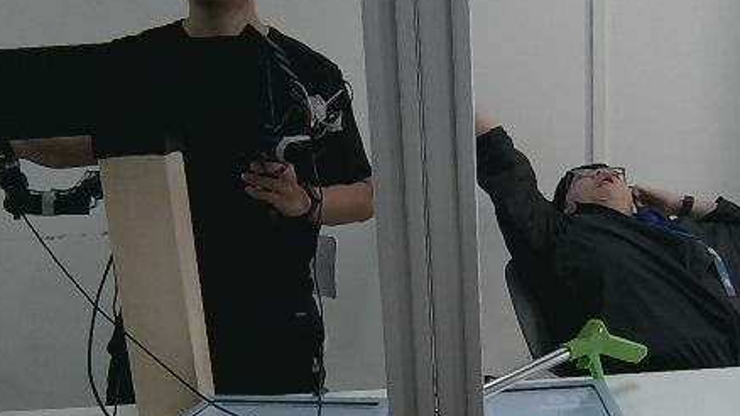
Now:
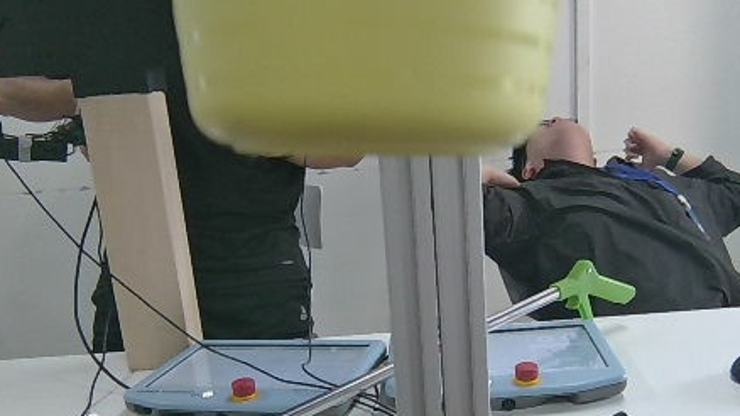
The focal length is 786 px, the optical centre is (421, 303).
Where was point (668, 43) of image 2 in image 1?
[683, 93]
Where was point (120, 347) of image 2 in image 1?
[132, 400]
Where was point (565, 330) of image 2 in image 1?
[575, 390]
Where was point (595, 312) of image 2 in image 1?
[607, 370]
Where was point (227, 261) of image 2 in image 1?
[241, 313]
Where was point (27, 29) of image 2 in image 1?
[49, 93]
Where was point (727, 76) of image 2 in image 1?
out of view
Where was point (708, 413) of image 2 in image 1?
out of view
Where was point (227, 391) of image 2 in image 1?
out of view
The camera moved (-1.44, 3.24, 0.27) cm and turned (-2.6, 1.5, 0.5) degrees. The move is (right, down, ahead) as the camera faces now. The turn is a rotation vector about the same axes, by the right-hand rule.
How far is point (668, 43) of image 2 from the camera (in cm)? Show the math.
In image 1: (683, 93)
Lens distortion: small
Corrected for the turn = (683, 93) rotated by (2.6, -1.5, -0.5) degrees = (662, 54)
Shift in y = 54 - 43 = 11 px
Pixels from centre = 54 - 303 = -249 px
Depth = (focal length * move down - pixels from centre * move ahead) / shift = (786 * 3.24 - (-249) * 0.27) / 11 = (2546.64 - (-67.23)) / 11 = 2613.87 / 11 = 237.6 cm
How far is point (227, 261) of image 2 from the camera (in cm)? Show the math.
In image 1: (241, 313)
Lens distortion: small
Corrected for the turn = (241, 313) rotated by (2.6, -1.5, -0.5) degrees = (219, 279)
Shift in y = 279 - 261 = 18 px
Pixels from centre = 279 - 303 = -24 px
Depth = (focal length * move down - pixels from centre * move ahead) / shift = (786 * 3.24 - (-24) * 0.27) / 18 = (2546.64 - (-6.48)) / 18 = 2553.12 / 18 = 141.8 cm
